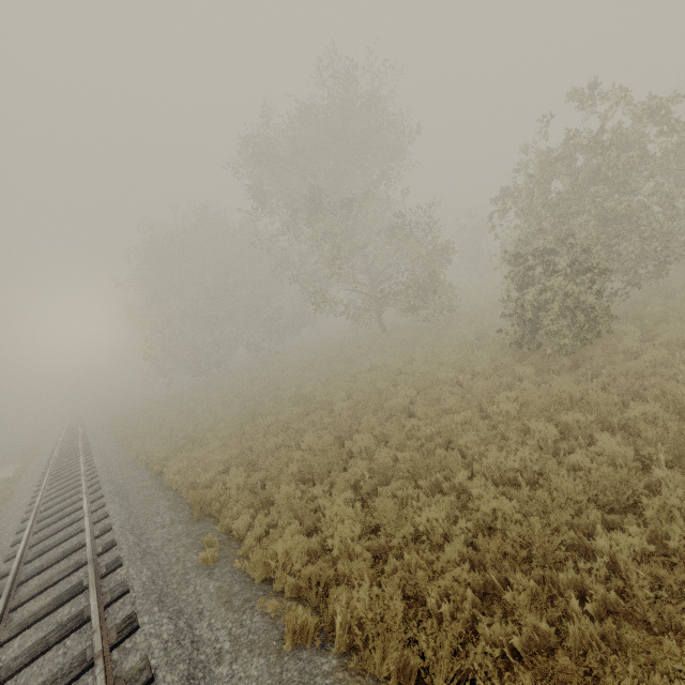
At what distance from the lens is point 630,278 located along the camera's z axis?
36.6ft

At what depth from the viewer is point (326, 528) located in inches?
263

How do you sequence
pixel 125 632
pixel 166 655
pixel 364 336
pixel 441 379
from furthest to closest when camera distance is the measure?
pixel 364 336 > pixel 441 379 > pixel 125 632 > pixel 166 655

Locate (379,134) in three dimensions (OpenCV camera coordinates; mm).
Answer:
(2160, -12175, 20031)

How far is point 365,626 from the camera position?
4.32 meters

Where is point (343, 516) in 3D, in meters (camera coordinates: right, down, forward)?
(0.01, 3.21, 6.32)

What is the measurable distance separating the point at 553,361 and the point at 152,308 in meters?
33.6

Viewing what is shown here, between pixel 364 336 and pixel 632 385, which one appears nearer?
pixel 632 385

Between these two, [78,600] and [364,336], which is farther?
[364,336]

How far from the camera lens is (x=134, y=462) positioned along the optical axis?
1483 cm

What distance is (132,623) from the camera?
5320 mm

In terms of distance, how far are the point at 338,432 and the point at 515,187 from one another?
1383 cm

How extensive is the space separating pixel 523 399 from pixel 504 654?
5.39 m

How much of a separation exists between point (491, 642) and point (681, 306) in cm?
1199

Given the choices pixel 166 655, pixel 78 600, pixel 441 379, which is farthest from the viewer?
pixel 441 379

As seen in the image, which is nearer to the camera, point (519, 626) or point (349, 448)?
point (519, 626)

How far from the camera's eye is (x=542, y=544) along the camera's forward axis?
4.56 metres

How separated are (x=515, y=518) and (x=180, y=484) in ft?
32.8

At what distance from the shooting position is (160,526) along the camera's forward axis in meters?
8.62

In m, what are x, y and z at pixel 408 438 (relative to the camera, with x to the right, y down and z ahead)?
(1.80, 2.62, 9.38)
